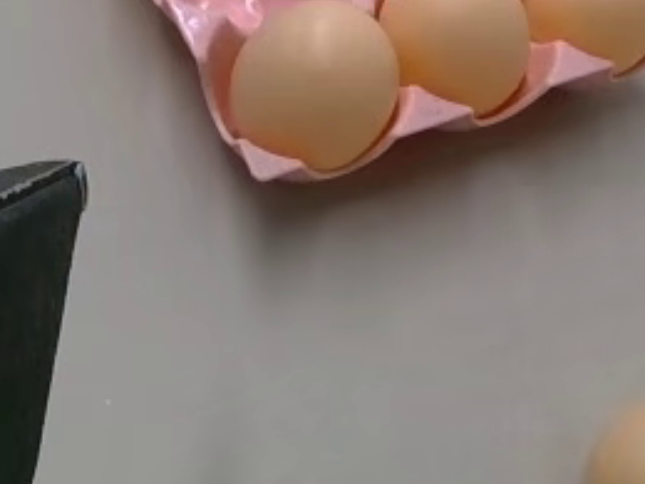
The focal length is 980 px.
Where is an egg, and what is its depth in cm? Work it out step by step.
Position in the image: (316, 70)
Opposite edges: (241, 48), (392, 111)
Apparent size = √((392 - 241)² + (111 - 48)²) = 164 px
Physical size ≈ 3.9 cm
Distance = focal length · physical size / apparent size = 980 · 3.9 / 164 = 23.3 cm
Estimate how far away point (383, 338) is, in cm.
22.8
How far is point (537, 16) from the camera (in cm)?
26.4
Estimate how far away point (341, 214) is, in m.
0.251
